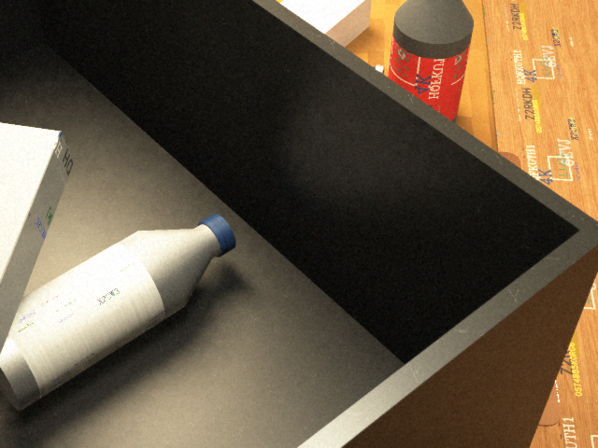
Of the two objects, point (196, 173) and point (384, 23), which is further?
point (384, 23)

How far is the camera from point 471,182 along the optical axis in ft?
1.666

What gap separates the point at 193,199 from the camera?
77.2 centimetres

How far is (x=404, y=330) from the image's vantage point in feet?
2.109

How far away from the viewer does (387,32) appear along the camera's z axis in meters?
0.937

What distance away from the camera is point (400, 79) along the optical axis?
793 mm

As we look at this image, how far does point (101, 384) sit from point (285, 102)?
231 mm

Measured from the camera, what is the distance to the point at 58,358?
2.001 feet

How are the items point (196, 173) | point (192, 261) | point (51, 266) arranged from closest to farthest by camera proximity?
point (192, 261) → point (51, 266) → point (196, 173)

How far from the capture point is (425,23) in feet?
2.460

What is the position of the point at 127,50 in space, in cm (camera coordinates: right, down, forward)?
(-14.0, -14.2, 77.1)

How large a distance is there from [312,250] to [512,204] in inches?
8.88

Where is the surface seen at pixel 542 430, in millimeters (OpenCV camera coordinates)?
(378, 322, 1465)

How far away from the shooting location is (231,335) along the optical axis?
68.0 cm

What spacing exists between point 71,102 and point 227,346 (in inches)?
12.15

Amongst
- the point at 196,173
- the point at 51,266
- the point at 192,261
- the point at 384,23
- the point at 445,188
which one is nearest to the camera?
the point at 445,188

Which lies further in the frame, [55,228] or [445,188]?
[55,228]

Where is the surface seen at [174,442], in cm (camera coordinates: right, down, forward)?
(-8.2, 14.4, 62.1)

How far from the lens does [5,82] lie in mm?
870

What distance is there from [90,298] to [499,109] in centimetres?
150.0

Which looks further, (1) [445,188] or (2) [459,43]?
(2) [459,43]

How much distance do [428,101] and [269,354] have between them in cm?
26.7

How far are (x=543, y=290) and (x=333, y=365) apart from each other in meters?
0.252
